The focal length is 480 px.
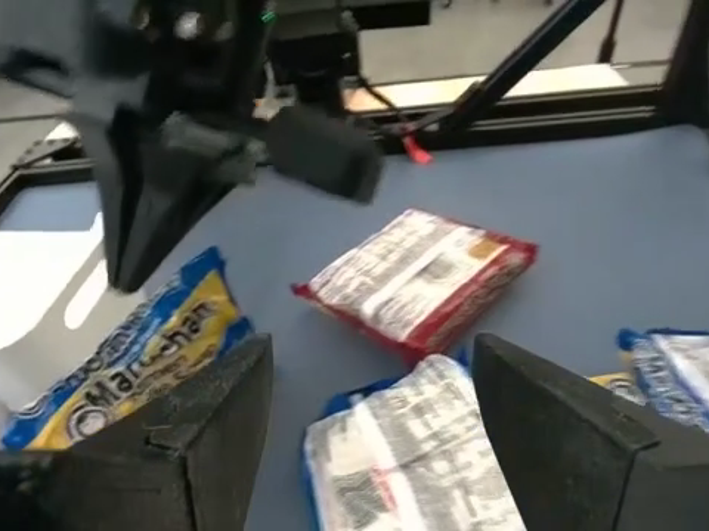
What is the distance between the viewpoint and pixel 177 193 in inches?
7.69

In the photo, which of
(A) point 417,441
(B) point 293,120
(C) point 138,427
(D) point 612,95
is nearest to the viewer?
(C) point 138,427

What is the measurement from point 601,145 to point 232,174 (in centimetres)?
42.7

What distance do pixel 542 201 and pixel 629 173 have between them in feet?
0.299

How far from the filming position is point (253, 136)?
189mm

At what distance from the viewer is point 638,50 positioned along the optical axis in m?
2.214

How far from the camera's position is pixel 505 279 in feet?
1.102

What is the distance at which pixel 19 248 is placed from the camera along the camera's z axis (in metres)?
0.376

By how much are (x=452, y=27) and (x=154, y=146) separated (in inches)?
140.02

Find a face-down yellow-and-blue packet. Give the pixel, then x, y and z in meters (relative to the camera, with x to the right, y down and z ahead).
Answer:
(401, 441), at (0.022, 0.086, 0.233)

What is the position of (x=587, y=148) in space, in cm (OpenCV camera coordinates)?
(23.2, -11.7, 49.0)

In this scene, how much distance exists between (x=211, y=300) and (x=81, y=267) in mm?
121

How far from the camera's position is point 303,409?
0.987 ft

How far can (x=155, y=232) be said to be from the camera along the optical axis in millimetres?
202

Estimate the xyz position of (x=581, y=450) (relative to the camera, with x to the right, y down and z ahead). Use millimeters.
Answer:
(32, 26, 69)

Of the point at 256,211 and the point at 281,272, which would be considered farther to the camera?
the point at 256,211

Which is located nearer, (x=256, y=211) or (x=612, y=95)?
(x=256, y=211)

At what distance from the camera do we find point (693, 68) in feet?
1.507
